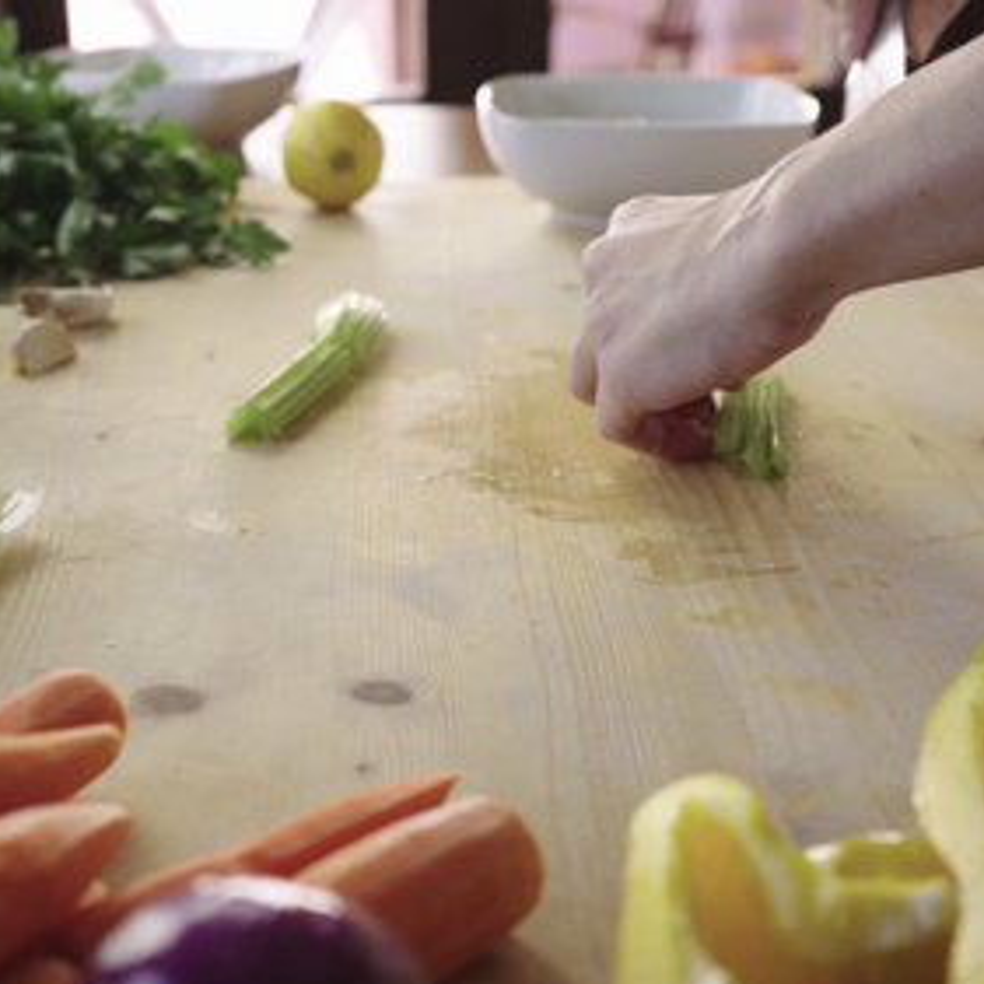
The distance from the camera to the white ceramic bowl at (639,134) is 1.38 meters.
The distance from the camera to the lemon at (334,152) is 1.51 meters.
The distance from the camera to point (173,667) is 0.96 meters.
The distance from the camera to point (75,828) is 0.81 meters.
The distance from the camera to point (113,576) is 1.02 meters.
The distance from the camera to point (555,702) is 0.94 meters.
